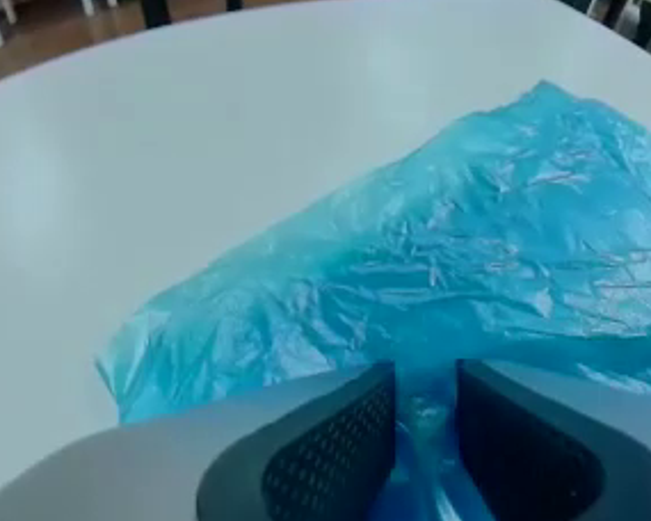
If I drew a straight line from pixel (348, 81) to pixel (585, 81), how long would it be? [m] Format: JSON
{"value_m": 0.236}
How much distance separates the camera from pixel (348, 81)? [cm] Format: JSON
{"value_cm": 21.9}
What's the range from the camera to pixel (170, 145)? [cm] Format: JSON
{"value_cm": 18.5}
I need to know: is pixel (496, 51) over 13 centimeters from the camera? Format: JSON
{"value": true}
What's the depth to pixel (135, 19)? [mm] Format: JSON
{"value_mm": 1931}
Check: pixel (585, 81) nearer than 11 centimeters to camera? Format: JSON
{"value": false}
